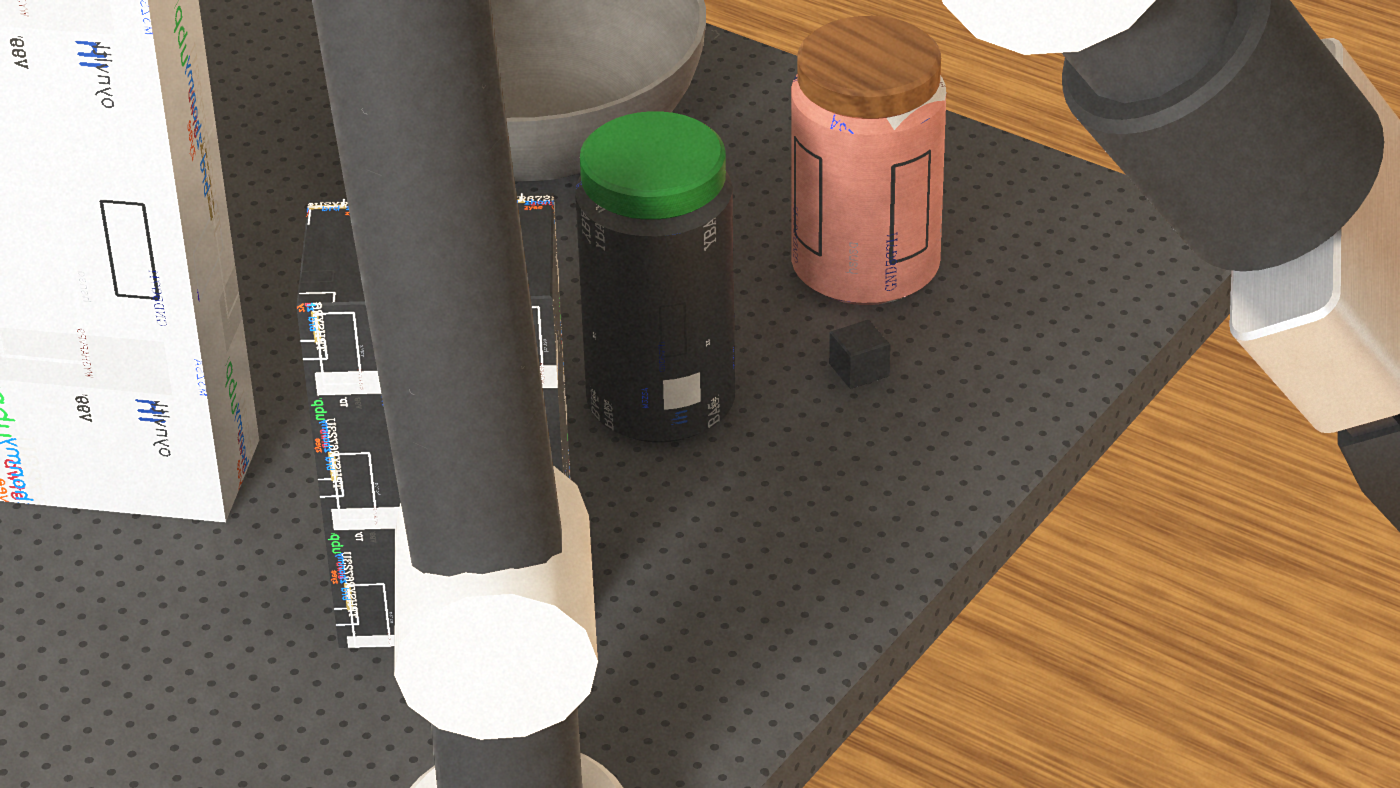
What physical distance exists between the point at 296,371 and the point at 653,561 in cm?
20.6

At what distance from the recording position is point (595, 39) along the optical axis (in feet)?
5.30

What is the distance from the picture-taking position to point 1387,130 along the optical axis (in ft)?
3.40

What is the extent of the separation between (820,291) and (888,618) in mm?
210

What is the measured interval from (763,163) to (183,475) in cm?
35.4

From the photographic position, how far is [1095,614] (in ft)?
8.70

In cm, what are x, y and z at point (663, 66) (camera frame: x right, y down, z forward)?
(-1.8, -16.0, 158.5)

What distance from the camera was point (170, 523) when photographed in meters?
1.37

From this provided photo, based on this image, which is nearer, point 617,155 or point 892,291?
point 617,155

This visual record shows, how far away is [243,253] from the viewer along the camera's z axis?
1.51 metres

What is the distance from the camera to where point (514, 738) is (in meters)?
1.12

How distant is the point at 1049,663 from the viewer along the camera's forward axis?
2.61 meters

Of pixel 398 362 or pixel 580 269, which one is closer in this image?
pixel 398 362

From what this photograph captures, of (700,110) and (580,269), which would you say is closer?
(580,269)

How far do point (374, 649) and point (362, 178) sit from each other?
1.216 ft

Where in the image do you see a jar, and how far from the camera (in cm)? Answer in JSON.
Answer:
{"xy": [867, 160], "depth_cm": 141.7}

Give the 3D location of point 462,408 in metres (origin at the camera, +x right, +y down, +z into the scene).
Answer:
(-0.075, 0.005, 1.028)

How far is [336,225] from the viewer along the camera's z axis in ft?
4.05
